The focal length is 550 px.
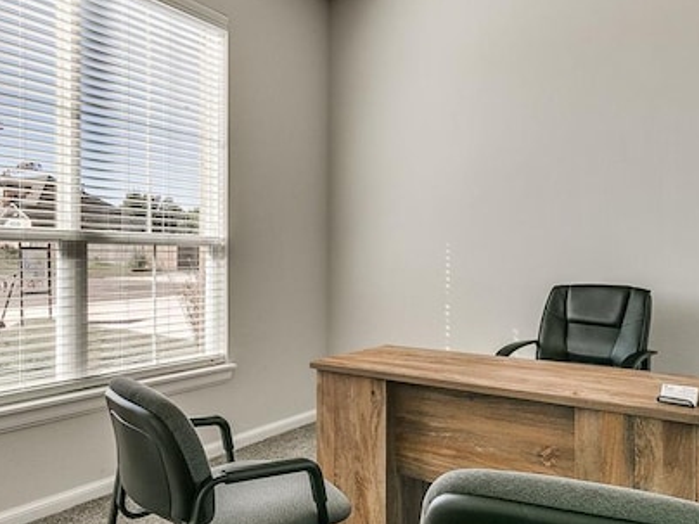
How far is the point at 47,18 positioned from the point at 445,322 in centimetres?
261

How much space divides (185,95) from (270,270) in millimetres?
1170

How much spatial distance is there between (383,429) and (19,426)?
1.61 meters

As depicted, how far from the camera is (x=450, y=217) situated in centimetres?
348

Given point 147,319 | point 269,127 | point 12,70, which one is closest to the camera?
point 12,70

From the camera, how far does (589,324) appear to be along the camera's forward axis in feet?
8.54

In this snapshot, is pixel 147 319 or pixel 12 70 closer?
pixel 12 70

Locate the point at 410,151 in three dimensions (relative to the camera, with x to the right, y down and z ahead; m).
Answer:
(0.43, -0.75, 3.68)

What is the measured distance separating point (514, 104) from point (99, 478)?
9.79ft

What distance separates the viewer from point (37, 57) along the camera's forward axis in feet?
8.49

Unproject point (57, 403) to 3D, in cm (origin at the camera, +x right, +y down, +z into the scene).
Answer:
(-130, 64, 263)

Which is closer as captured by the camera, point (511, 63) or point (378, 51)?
point (511, 63)

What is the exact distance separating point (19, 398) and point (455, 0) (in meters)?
3.20

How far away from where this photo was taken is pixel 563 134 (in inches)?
118

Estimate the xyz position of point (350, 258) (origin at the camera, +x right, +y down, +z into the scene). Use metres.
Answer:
(0.02, -0.03, 4.00)

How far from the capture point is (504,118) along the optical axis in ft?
10.6

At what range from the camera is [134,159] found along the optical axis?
3.00 meters

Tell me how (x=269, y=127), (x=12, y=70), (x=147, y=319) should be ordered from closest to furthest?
1. (x=12, y=70)
2. (x=147, y=319)
3. (x=269, y=127)

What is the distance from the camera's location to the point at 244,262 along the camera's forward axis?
11.6 ft

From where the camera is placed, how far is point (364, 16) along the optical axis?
12.9 feet

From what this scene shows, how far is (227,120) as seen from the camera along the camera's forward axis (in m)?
3.40

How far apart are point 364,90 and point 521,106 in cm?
122
